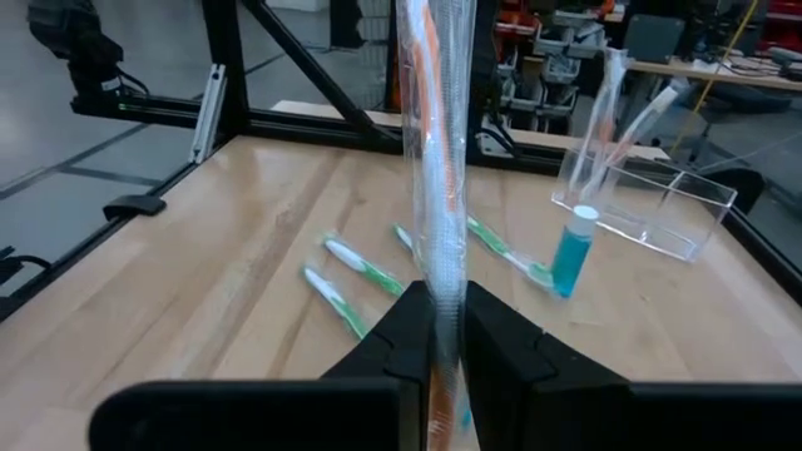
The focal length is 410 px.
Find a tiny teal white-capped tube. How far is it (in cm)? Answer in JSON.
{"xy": [578, 232], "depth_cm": 36.2}
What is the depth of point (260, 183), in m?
0.528
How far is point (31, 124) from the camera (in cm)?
239.5
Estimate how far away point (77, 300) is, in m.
0.341
